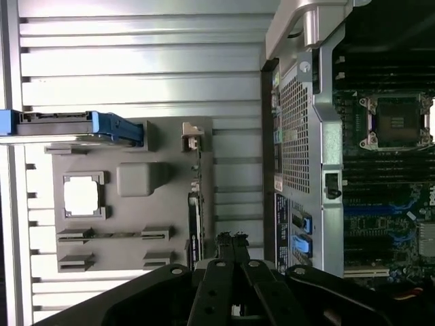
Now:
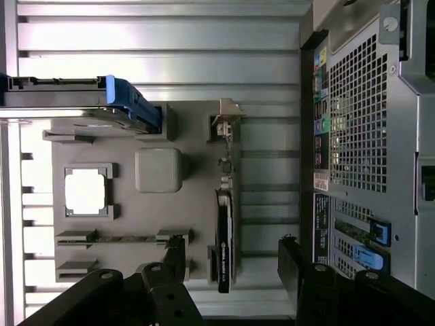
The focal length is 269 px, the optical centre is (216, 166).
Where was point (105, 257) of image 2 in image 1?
[99, 250]
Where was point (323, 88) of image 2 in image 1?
[278, 105]
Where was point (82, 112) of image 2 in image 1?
[75, 137]
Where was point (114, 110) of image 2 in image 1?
[100, 135]
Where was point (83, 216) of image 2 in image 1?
[80, 217]
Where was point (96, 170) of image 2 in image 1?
[90, 178]
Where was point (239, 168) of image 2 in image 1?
[212, 173]
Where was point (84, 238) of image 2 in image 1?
[81, 234]
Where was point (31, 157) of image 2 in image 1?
[34, 167]
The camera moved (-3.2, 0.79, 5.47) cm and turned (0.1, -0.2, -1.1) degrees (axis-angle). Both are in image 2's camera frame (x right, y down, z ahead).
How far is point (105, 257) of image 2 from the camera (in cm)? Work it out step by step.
Same point in image 1: (99, 250)
Lens distortion: small
Corrected for the turn = (99, 250) rotated by (-0.1, 0.2, 1.1) degrees = (98, 248)
Parallax in y = 248 - 257 = -9 px, too small to triangulate
Depth ≈ 31.0 cm
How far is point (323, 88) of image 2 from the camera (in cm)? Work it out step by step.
Same point in image 1: (278, 105)
Lens distortion: small
Corrected for the turn = (278, 105) rotated by (-0.1, 0.2, 1.1) degrees = (280, 107)
Parallax in x = 280 - 323 = -43 px
Pixels from centre = 280 - 216 = 64 px
Depth = (focal length · move right - pixels from centre · move ahead) / parallax = (269 · (-3.2) - 64 · 5.47) / (-43) = (-860.8 - 350.08) / (-43) = -1210.88 / (-43) = 28.2 cm
